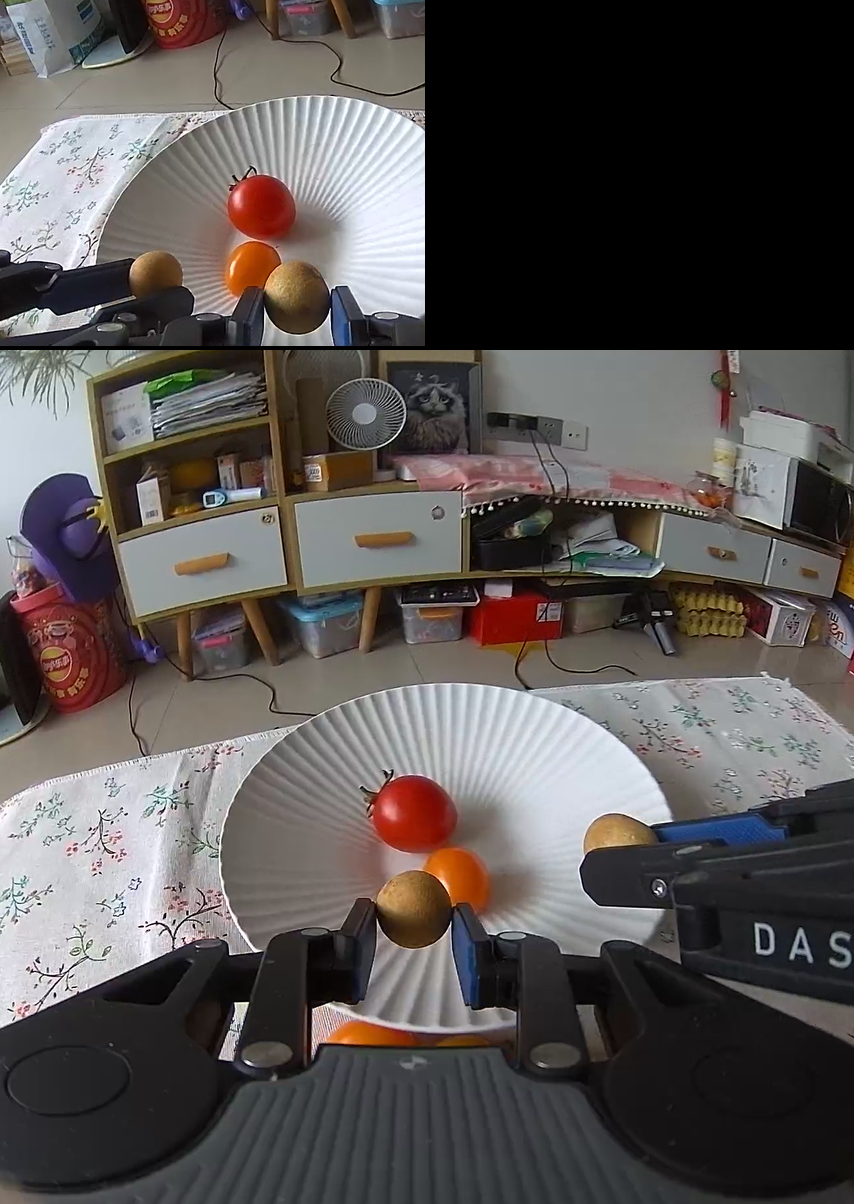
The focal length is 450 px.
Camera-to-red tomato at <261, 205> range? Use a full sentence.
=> The red tomato at <261, 205> appears at a camera distance of 0.260 meters.
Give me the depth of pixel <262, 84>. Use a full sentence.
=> In this image, the depth of pixel <262, 84> is roughly 1.089 meters.
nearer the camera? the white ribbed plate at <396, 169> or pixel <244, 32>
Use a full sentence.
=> Of the white ribbed plate at <396, 169> and pixel <244, 32>, the shallower in depth is the white ribbed plate at <396, 169>.
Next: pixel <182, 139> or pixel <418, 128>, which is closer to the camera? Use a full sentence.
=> In the depth comparison of pixel <182, 139> and pixel <418, 128>, the closer one is pixel <418, 128>.
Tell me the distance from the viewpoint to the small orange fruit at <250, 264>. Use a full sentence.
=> From the viewpoint of this photo, the small orange fruit at <250, 264> is 0.232 meters away.
